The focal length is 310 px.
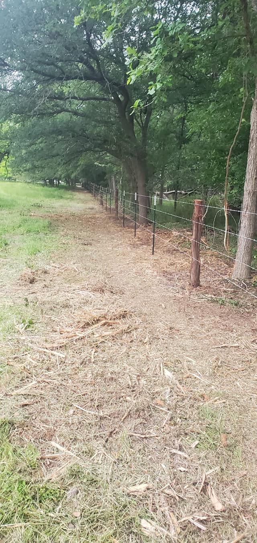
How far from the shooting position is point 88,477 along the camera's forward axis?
1773mm

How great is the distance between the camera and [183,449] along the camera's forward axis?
1981mm

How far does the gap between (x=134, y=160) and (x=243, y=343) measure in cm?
1008

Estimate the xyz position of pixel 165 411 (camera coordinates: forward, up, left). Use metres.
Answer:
(2.30, -1.03, -0.27)

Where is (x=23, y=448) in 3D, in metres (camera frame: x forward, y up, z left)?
(1.95, -1.10, 0.65)

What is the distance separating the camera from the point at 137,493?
1.70m

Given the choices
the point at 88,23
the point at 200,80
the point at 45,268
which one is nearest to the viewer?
the point at 45,268

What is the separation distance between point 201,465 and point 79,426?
0.83 metres

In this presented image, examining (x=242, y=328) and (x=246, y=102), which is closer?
(x=242, y=328)

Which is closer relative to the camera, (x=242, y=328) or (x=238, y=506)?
(x=238, y=506)

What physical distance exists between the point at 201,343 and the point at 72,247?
492 cm

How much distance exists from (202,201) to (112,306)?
2.13 m

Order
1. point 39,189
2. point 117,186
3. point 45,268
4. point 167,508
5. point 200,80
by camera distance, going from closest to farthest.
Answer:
1. point 167,508
2. point 45,268
3. point 200,80
4. point 117,186
5. point 39,189

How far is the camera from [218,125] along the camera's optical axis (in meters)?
7.73

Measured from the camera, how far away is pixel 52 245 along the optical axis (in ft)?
24.8

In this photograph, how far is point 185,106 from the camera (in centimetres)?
1232

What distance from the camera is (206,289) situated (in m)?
4.88

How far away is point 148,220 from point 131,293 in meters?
7.74

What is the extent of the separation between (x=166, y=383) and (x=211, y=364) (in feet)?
1.75

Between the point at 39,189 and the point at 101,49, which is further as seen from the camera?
the point at 39,189

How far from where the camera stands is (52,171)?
17.4m

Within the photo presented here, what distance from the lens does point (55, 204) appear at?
2020 cm

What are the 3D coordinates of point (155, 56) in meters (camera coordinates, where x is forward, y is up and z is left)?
(4.61, 3.17, -0.39)
